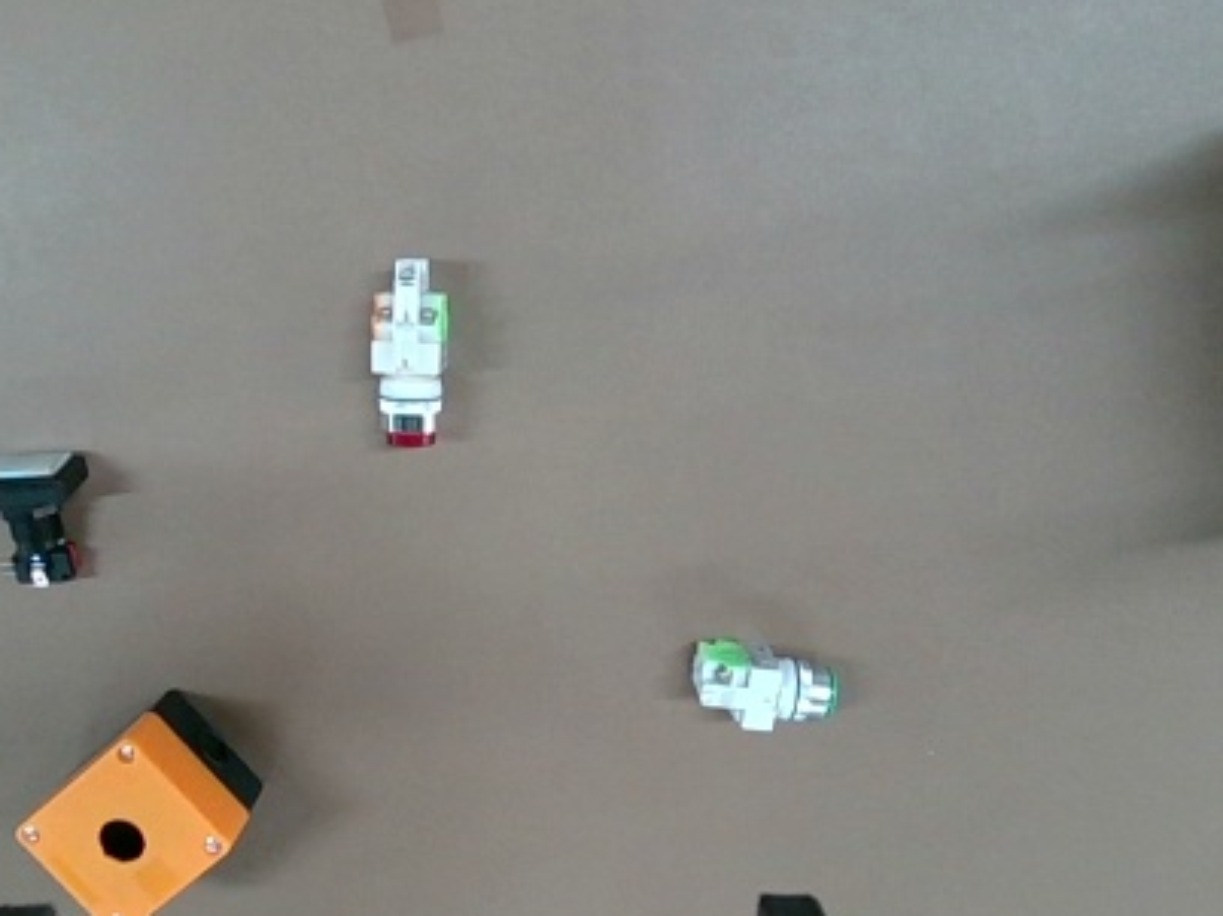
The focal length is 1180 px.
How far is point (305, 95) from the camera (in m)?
0.528
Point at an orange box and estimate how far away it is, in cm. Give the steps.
Location: (147, 820)
Edges: (95, 761), (197, 874)
Span in the image = √((197 - 95)² + (874 - 761)²) = 152 px
Real span ≈ 7.0 cm
Depth = focal length × real span / span in the image = 1180 × 7.0 / 152 = 54.3 cm
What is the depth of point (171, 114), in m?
0.533
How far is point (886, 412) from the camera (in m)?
0.541
